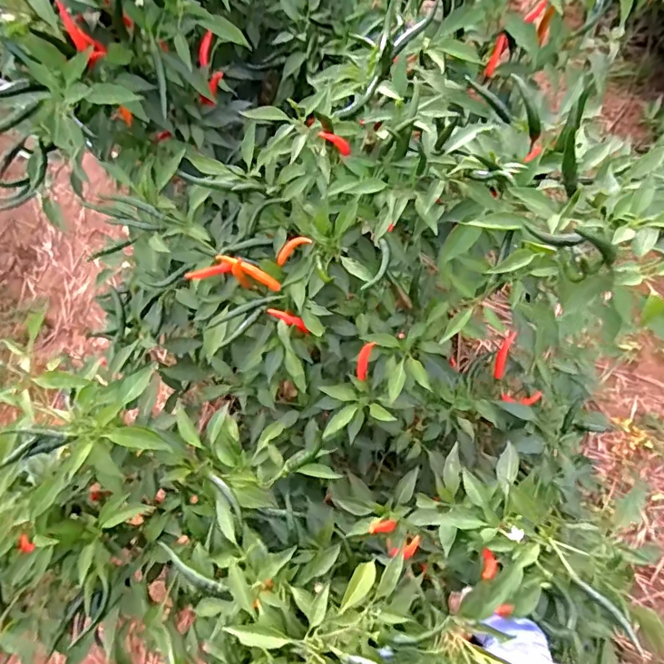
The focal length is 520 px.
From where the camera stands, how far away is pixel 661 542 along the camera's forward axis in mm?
1079

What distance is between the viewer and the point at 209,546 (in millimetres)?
516

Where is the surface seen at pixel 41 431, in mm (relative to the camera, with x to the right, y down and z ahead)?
(-272, 93, 483)

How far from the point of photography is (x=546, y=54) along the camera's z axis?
2.149 ft

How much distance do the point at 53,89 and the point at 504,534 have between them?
0.606 metres

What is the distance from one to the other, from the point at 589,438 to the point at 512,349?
0.686 m

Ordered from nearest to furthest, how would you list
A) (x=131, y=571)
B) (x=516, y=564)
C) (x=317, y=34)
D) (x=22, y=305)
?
(x=516, y=564), (x=131, y=571), (x=317, y=34), (x=22, y=305)

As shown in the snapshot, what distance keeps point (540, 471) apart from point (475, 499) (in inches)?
7.79

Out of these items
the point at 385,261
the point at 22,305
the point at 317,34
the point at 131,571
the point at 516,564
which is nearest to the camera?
the point at 516,564

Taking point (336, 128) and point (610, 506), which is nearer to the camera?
point (336, 128)

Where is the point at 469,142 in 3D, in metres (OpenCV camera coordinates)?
(0.130, -0.179, 0.489)

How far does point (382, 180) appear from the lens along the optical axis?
1.630 ft

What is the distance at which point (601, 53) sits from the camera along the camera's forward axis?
2.130ft

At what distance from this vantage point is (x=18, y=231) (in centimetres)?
146.3

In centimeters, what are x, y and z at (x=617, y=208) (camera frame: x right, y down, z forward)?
(22.2, -9.6, 40.2)

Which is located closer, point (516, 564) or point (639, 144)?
point (516, 564)

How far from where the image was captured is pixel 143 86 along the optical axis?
60.6cm

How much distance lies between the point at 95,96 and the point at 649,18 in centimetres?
168.0

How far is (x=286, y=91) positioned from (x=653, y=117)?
3.748 feet

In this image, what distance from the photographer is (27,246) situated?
1.464 m

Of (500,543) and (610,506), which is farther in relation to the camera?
(610,506)

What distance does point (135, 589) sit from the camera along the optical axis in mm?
547

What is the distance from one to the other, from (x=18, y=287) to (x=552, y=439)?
55.93 inches
